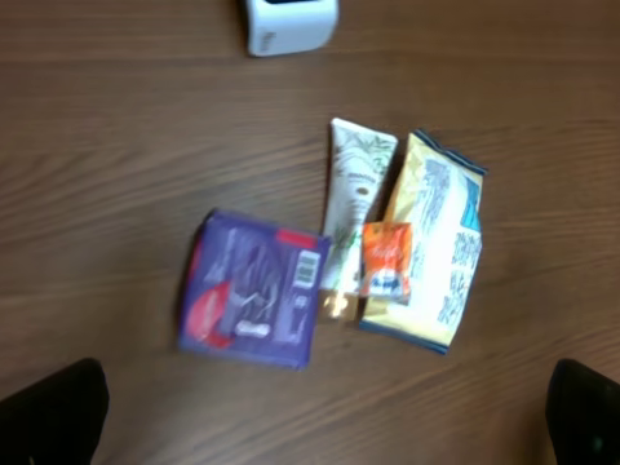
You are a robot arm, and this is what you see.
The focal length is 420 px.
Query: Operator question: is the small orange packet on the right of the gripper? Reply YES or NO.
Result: YES
